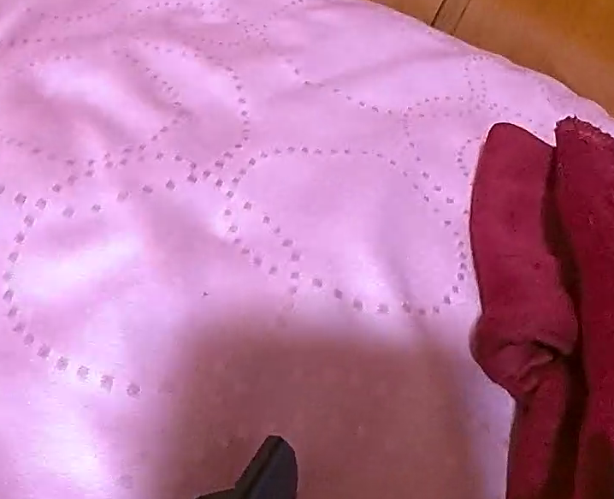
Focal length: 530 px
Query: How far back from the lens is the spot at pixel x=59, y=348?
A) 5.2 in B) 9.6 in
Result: A) 5.2 in
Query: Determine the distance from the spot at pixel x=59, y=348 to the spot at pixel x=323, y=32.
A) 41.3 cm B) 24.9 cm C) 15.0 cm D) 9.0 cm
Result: B) 24.9 cm
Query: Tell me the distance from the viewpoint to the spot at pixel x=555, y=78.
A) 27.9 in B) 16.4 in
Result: B) 16.4 in
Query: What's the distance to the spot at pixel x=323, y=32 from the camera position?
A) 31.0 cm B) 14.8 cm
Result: A) 31.0 cm
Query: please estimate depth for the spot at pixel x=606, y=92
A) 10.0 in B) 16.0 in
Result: B) 16.0 in
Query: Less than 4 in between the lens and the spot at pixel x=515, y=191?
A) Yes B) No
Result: B) No
